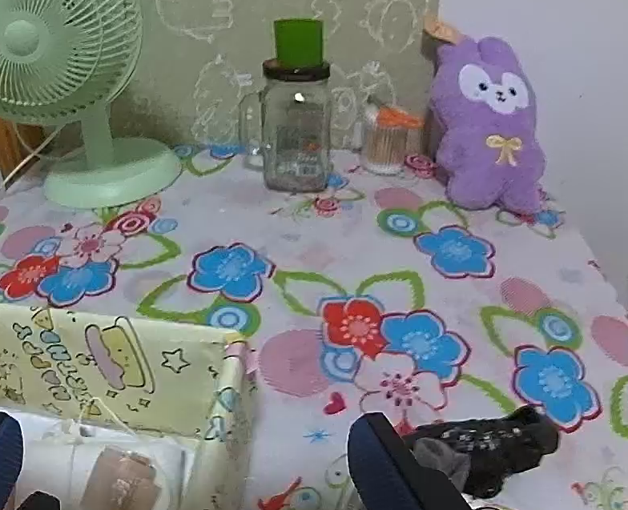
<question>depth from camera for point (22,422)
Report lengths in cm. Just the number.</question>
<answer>26.0</answer>
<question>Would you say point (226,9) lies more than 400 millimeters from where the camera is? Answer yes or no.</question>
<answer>yes</answer>
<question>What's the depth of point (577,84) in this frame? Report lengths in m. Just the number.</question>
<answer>0.615</answer>
